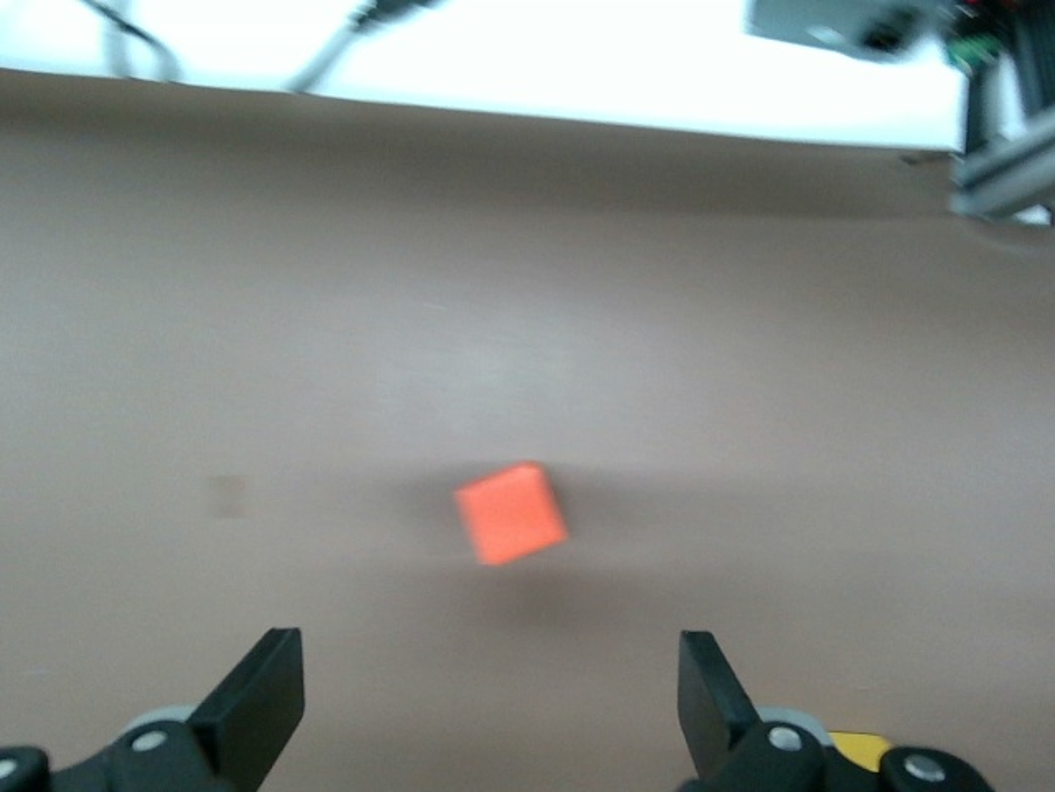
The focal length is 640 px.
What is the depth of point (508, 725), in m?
0.44
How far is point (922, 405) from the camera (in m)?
0.45
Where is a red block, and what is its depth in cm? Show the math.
Location: (511, 515)
Opposite edges: (495, 474), (525, 554)
Size in pixels = √((525 - 495)² + (554 - 474)²) = 85 px
True size ≈ 5.4 cm
Depth = focal length × true size / size in pixels = 640 × 5.4 / 85 = 40.7 cm
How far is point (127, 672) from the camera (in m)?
0.44
